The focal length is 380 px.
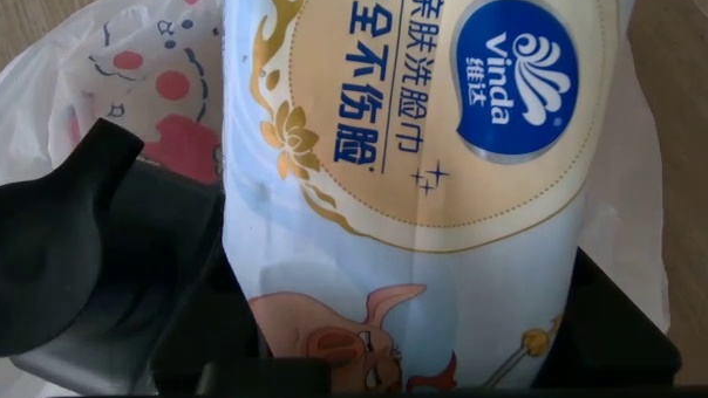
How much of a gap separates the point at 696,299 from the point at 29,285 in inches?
11.50

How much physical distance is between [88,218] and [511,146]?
8.6 centimetres

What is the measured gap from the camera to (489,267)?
0.216 ft

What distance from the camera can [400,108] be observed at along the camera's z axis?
6.2cm

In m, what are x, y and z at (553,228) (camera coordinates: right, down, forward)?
(0.034, 0.005, 0.065)

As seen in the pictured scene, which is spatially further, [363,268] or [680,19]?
[680,19]

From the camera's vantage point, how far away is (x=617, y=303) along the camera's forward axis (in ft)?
0.257

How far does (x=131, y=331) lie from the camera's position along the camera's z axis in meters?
0.094

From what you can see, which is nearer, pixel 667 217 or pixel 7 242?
pixel 7 242

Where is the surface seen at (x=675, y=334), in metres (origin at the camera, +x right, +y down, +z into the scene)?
(0.172, 0.072, 0.207)

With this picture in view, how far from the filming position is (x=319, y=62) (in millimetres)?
61

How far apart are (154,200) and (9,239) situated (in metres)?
0.030

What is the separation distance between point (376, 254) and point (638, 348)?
51mm

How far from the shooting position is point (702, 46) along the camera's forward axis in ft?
0.842

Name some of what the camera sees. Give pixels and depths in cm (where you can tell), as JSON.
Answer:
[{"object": "pack", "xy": [422, 159], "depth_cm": 6.3}, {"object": "bag", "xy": [116, 54]}]

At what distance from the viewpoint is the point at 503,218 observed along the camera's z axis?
6.4 cm

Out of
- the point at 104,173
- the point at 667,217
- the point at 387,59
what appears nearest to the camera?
the point at 387,59

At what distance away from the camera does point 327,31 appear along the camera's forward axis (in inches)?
2.35
